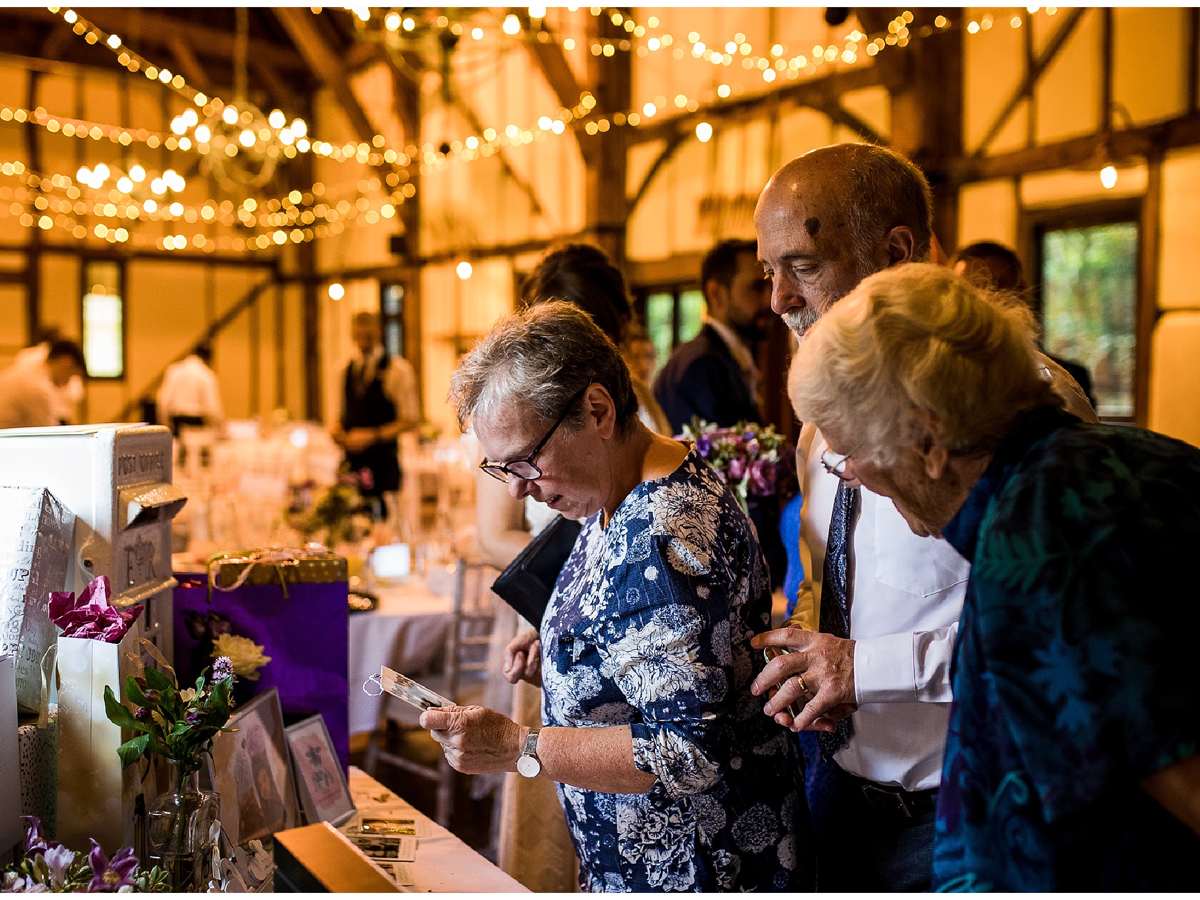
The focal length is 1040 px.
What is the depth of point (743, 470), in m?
2.53
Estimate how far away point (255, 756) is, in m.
1.66
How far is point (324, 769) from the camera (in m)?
1.82
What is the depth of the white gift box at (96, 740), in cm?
141.4
